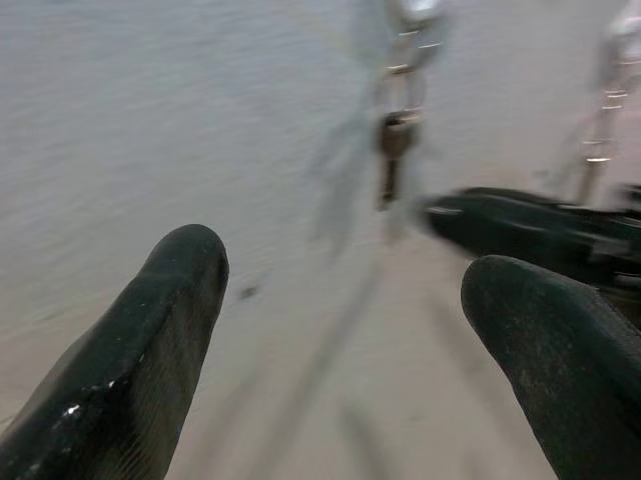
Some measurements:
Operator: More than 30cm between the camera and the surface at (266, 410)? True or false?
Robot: false
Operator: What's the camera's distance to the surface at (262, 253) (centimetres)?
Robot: 19cm
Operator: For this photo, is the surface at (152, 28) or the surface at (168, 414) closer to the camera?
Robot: the surface at (168, 414)
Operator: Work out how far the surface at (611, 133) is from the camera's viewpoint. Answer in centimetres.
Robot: 30cm
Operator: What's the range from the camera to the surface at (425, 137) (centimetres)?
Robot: 21cm
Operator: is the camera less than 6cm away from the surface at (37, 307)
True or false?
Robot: false
